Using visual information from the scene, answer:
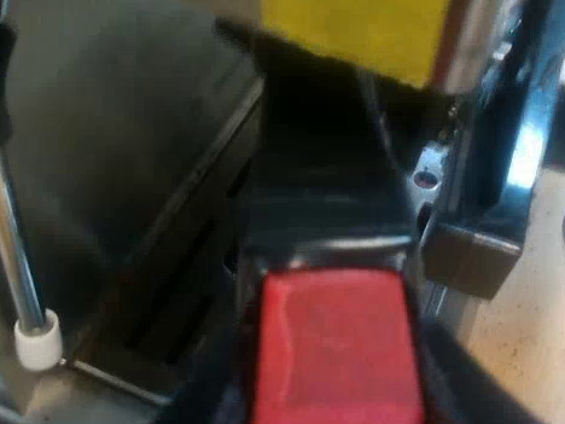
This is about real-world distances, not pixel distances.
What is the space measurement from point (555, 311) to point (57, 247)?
0.236 meters

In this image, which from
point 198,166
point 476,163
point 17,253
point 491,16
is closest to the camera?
point 491,16

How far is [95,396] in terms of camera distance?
0.810ft

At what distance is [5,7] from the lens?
0.524ft

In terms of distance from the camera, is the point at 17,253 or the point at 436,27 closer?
the point at 436,27

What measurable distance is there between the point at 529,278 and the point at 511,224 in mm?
222

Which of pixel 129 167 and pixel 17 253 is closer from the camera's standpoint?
pixel 17 253

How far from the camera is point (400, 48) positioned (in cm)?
9.4

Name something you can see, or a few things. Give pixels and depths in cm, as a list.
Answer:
- pale counter (534, 346): 33.4 cm
- drip tray (134, 356): 25.6 cm
- dark bracket (508, 176): 15.8 cm
- steam wand (1, 226): 18.8 cm

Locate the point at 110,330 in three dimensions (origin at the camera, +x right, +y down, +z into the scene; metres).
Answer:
(-0.061, 0.042, 0.262)

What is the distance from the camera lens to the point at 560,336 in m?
0.339

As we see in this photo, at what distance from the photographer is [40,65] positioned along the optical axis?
18.9 cm

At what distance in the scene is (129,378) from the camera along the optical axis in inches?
9.84

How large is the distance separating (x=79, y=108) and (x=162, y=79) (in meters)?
0.052

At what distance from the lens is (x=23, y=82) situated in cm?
18.5

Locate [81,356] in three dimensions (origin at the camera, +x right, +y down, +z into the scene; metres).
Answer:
(-0.069, 0.050, 0.253)

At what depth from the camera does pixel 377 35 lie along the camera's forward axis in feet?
0.308
